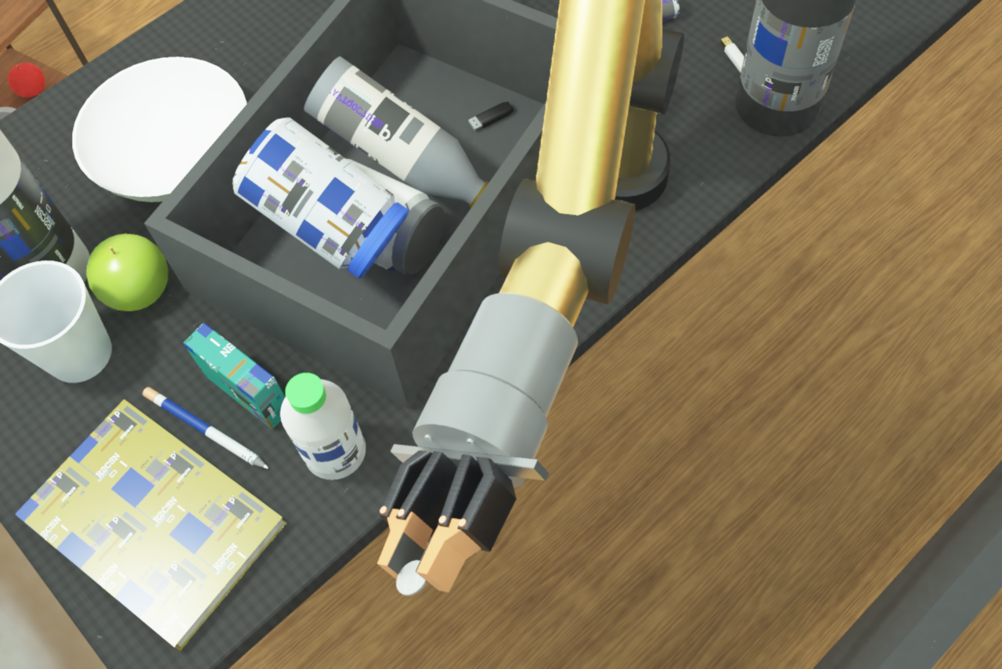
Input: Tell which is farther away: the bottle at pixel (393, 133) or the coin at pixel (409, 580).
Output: The bottle.
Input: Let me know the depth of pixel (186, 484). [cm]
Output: 92.8 cm.
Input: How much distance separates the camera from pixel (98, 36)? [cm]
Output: 217.4 cm.
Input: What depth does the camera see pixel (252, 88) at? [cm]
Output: 115.9 cm.
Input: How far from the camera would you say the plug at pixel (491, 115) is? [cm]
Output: 110.8 cm.
